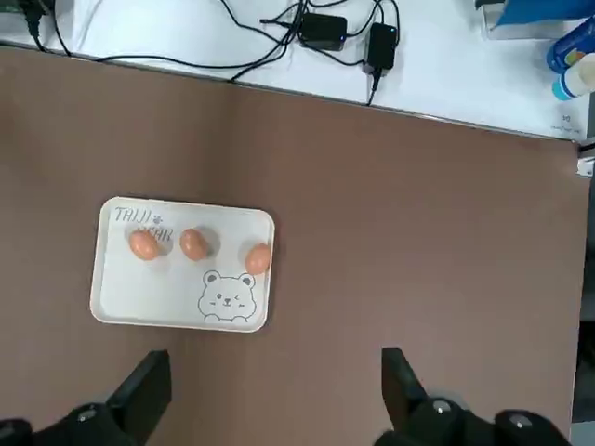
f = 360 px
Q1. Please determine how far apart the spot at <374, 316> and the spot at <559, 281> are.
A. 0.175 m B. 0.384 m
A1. B. 0.384 m

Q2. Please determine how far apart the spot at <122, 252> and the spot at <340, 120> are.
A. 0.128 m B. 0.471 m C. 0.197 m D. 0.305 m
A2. B. 0.471 m

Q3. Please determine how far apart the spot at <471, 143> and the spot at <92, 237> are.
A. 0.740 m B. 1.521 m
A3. A. 0.740 m

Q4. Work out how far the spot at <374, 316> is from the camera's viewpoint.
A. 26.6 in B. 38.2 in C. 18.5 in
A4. A. 26.6 in

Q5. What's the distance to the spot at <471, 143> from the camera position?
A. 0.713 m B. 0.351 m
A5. A. 0.713 m

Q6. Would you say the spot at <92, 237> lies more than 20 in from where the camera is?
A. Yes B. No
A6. A. Yes

